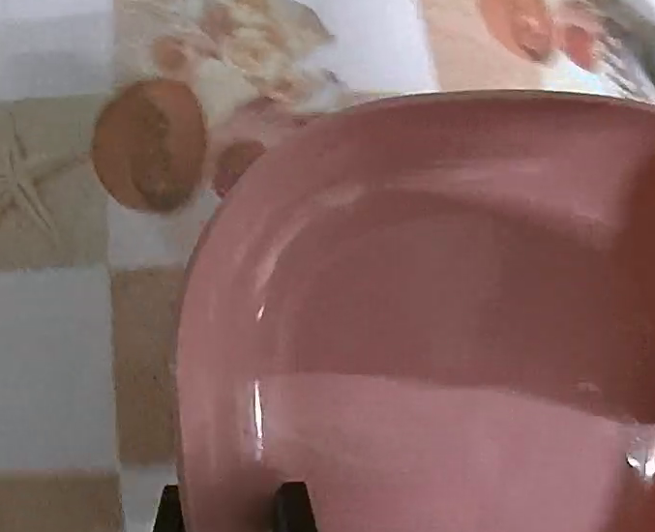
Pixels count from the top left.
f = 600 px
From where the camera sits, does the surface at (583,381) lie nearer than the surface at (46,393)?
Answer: Yep
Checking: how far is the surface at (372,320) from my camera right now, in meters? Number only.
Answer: 0.12
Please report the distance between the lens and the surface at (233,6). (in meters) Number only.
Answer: 0.21
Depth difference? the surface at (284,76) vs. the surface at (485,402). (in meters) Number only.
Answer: 0.08
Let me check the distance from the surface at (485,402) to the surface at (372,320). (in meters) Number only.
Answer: 0.03
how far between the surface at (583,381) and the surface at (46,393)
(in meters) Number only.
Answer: 0.15
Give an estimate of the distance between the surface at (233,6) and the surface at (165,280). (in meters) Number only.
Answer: 0.11
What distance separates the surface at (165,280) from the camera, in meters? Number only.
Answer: 0.18
